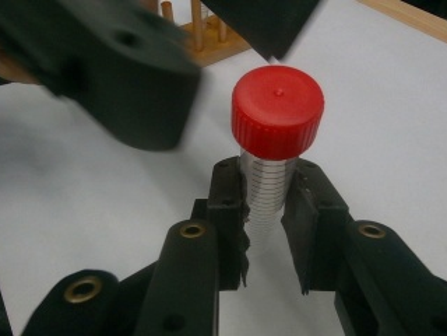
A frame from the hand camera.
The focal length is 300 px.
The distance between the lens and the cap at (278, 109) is 5.5 centimeters.
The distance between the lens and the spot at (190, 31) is 34.6 centimeters.
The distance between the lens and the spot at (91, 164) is 25.8 centimeters.
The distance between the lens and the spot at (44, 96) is 31.1 centimeters.
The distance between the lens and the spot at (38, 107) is 30.2 centimeters.
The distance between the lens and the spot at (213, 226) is 7.1 centimeters.
